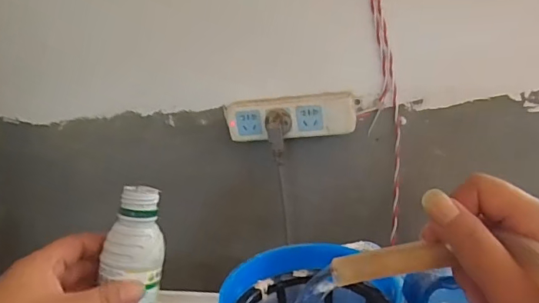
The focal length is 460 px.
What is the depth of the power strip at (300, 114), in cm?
61.8
